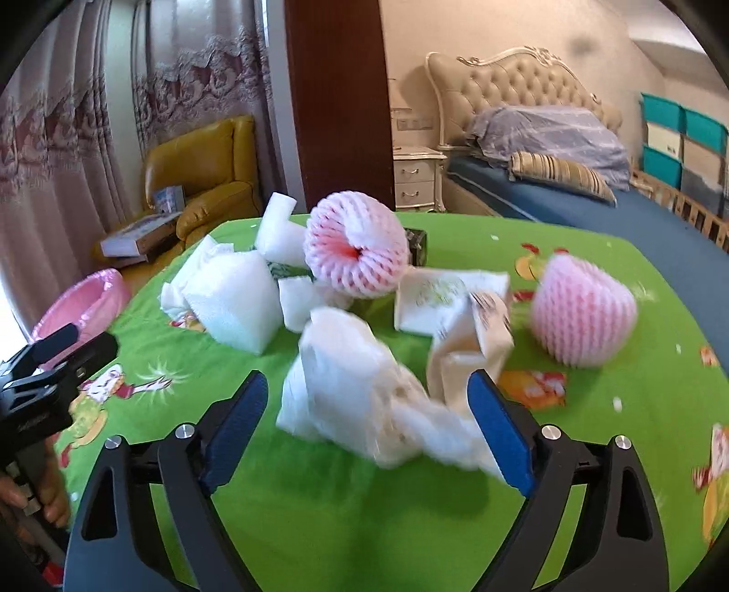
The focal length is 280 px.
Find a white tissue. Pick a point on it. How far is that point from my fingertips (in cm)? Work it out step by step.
Where the fingertips would meet: pixel (369, 378), depth ≈ 12.9 cm
White tissue: pixel (279, 239), depth ≈ 24.0 cm
Ahead = object depth - fingertip depth = 24.0 - 12.9 = 11.1 cm
Right of the fingertips ≈ -8.0 cm
Down from the fingertips ≈ -9.2 cm
Straight-line distance = √(ahead² + right² + down²) = √(11.1² + (-8.0)² + (-9.2)²) = 16.5 cm
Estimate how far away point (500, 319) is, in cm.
15.1
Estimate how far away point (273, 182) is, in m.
1.655
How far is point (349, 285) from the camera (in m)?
0.197
